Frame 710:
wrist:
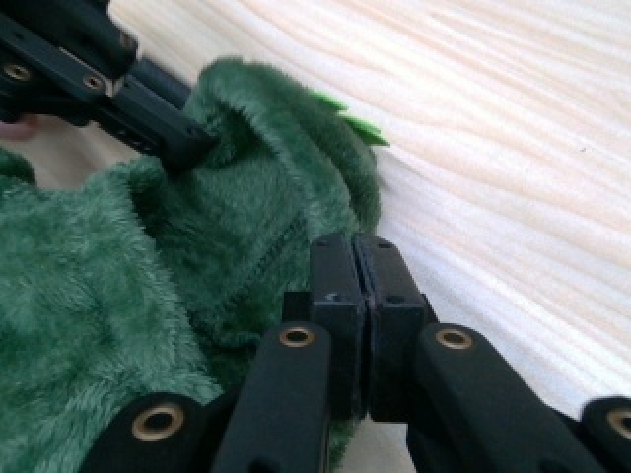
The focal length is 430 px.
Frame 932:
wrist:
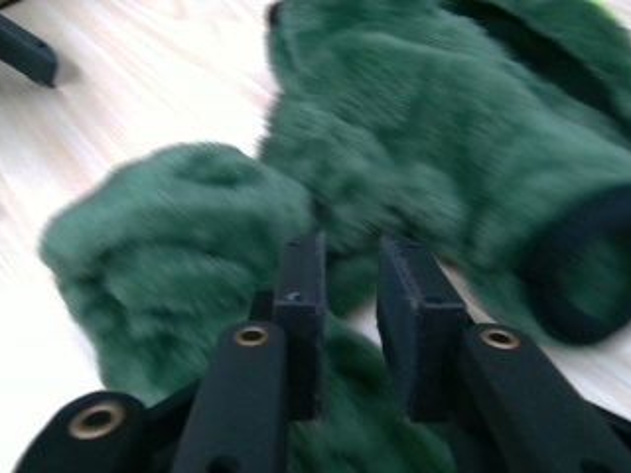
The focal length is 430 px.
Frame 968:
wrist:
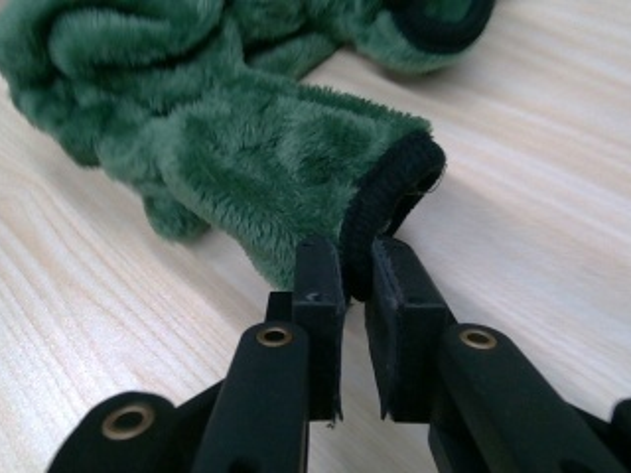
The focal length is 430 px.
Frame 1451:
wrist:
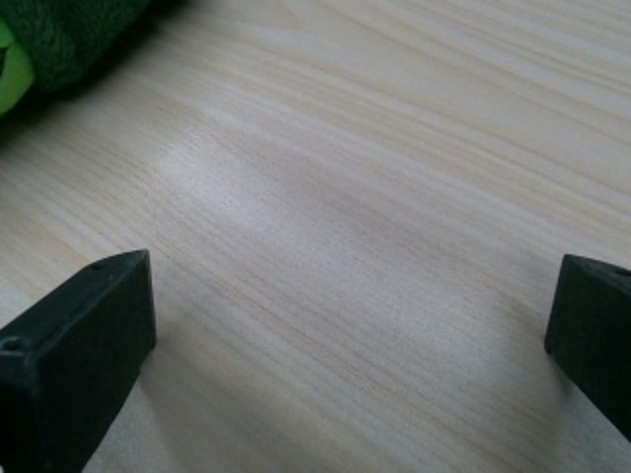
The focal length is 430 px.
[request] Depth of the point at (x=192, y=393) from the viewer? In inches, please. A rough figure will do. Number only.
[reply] 4
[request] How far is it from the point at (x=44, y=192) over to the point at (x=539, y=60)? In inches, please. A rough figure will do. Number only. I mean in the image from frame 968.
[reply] 8
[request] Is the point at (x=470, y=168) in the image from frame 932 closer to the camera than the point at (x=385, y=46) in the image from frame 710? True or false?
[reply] True.
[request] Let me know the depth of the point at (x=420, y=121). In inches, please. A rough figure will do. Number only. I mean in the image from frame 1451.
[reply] 5
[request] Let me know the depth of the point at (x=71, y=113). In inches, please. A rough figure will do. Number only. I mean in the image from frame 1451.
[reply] 5
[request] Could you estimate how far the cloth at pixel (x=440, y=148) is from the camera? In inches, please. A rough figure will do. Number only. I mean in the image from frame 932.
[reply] 6
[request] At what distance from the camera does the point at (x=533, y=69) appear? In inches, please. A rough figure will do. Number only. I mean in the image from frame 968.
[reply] 7
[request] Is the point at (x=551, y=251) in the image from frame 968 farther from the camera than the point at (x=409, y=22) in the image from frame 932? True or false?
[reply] False.
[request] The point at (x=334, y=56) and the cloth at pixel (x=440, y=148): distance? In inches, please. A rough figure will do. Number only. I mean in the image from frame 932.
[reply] 2
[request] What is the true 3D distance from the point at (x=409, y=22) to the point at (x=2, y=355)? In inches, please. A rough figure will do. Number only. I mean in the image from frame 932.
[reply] 8
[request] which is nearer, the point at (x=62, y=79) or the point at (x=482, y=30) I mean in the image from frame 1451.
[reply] point at (x=62, y=79)
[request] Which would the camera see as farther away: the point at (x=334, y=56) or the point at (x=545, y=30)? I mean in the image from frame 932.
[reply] point at (x=545, y=30)
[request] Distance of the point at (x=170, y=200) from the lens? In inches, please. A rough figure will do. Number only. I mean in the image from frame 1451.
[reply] 5
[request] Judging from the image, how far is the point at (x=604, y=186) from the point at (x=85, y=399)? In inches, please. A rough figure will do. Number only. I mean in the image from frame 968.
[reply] 7
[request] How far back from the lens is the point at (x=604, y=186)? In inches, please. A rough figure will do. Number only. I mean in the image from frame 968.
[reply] 6
